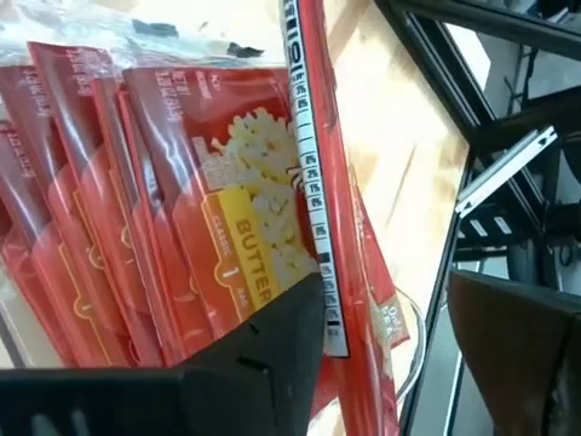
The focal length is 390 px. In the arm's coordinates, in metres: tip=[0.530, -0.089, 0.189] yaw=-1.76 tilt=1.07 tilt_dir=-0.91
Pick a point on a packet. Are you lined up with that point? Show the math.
Packet: at (64, 62)
Where the gripper would land if it went straight down: (239, 313)
Offset right in the picture ~ -0.072 m
Offset up in the picture ~ 0.085 m
Picture right, in the arm's axes = (cos(yaw), sin(yaw)) = (cos(-1.76), sin(-1.76)) = (-0.188, -0.982)
Picture up, in the arm's axes = (-sin(yaw), cos(yaw)) = (0.982, -0.188)
Move = offset right * picture right + offset up * picture up = -0.072 * (-0.188, -0.982) + 0.085 * (0.982, -0.188) = (0.097, 0.055) m
Target = tip + move = (0.530, -0.089) + (0.097, 0.055) = (0.627, -0.034) m
Distance to move = sqrt(0.097**2 + 0.055**2) = 0.112 m
Lined up (within 0.02 m)? 0.112 >= 0.02, so no
